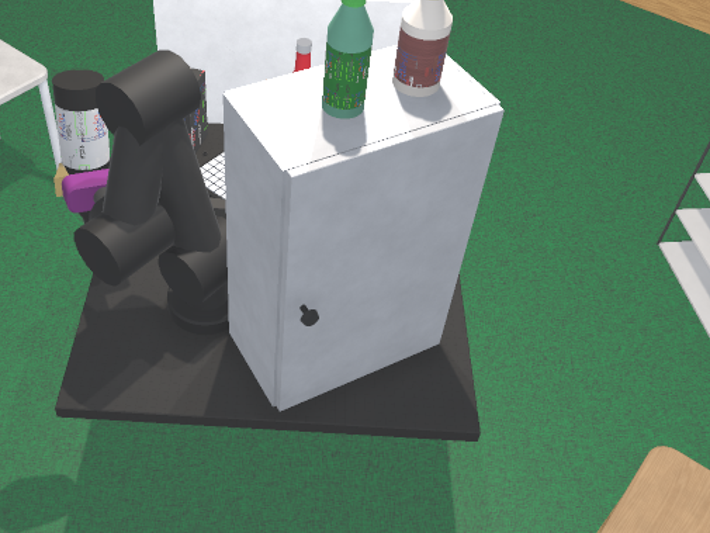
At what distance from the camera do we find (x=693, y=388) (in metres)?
2.401

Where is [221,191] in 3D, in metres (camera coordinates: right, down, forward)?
(-0.276, -0.154, 1.678)

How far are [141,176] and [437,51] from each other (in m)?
0.480

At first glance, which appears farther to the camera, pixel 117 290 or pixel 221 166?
pixel 221 166

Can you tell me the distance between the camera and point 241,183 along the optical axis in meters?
1.134

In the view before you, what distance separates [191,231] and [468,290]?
55.17 inches

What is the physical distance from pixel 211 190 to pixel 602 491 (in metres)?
1.264

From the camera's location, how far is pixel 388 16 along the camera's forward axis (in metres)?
2.063

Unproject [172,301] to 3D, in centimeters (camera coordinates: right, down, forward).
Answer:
(-32.7, 6.3, 144.6)

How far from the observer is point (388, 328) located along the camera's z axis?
1.351m

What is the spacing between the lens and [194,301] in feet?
4.540

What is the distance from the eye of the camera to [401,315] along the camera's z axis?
4.408 feet

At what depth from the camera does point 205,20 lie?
205.7cm

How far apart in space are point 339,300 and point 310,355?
0.388 ft

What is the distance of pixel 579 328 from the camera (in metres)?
2.512

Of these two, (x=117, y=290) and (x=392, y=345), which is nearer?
(x=392, y=345)
